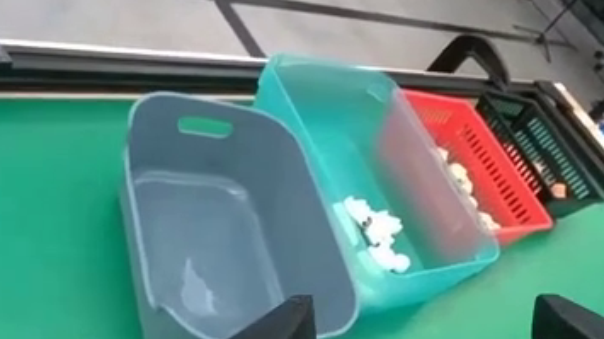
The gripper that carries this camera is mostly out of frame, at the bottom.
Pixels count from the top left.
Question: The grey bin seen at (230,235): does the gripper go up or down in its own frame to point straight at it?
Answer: Down

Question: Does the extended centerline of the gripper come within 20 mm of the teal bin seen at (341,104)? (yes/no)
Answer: No

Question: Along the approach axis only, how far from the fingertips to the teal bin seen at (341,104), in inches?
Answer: 14.6 in

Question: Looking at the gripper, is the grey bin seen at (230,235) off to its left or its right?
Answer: Left

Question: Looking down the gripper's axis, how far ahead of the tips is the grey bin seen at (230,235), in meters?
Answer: 0.225 m

